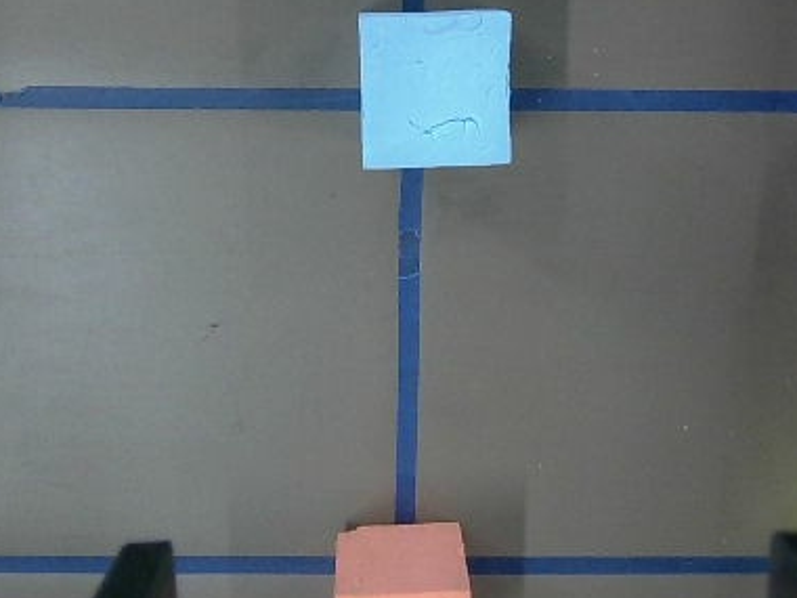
What up/down adjustment of the end effector, in its own frame, centers it on the orange cube? Answer: That's 14.3cm down, gripper frame.
Is the gripper going to be short of the orange cube even after moving 40cm in the direction it points? Answer: nope
